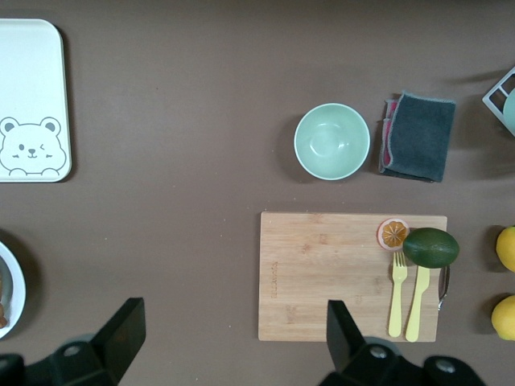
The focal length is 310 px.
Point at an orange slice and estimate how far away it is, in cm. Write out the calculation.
Pixel: (394, 229)
Opposite edges: (384, 248), (399, 219)
Size in the image = sqrt((399 - 384)^2 + (248 - 219)^2) = 33 px
True size: about 5.8 cm
Depth = focal length * true size / size in the image = 310 * 5.8 / 33 = 54.5 cm
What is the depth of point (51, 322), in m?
0.58
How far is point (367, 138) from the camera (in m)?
0.49
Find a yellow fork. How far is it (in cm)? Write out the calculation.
Pixel: (399, 273)
Opposite edges: (395, 336), (401, 252)
Size in the image = sqrt((401 - 395)^2 + (336 - 252)^2) = 84 px
True size: about 15.8 cm
Depth = focal length * true size / size in the image = 310 * 15.8 / 84 = 58.3 cm
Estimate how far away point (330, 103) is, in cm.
48.6
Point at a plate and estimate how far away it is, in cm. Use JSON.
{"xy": [13, 281], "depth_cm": 53.6}
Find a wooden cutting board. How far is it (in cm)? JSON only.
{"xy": [319, 257], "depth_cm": 55.0}
